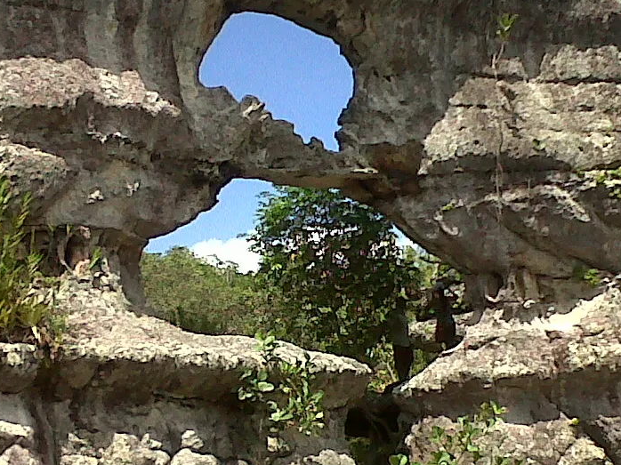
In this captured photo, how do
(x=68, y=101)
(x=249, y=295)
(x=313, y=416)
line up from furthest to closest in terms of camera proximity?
(x=249, y=295) → (x=68, y=101) → (x=313, y=416)

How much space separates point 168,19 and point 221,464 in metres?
5.36

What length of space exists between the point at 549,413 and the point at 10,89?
22.9ft

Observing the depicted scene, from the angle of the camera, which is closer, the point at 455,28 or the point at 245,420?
the point at 245,420

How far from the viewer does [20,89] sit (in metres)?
10.2

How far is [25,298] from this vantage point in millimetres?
8417

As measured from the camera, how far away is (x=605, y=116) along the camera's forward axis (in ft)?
42.5

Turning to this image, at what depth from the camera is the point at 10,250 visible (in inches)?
345

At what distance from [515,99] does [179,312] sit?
526 centimetres

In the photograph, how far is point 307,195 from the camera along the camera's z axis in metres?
16.3

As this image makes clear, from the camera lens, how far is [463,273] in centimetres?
1350

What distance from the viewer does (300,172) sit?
12.2m

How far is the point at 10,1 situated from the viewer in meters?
10.6

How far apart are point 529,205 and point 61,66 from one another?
5.96m

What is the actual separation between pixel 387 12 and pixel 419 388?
4814mm

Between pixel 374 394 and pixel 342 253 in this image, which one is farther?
pixel 342 253

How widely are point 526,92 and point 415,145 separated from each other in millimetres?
1789

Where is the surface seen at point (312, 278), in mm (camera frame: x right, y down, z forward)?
(38, 757, 16000)

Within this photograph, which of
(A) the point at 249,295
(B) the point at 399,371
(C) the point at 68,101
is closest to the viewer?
(C) the point at 68,101

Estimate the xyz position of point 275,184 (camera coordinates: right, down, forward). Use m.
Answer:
(-0.44, -0.60, 12.49)

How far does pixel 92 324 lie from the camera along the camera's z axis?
9437mm

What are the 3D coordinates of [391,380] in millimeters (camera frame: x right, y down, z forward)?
(1251, 2285, 15021)

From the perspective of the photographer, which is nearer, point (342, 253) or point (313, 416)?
point (313, 416)
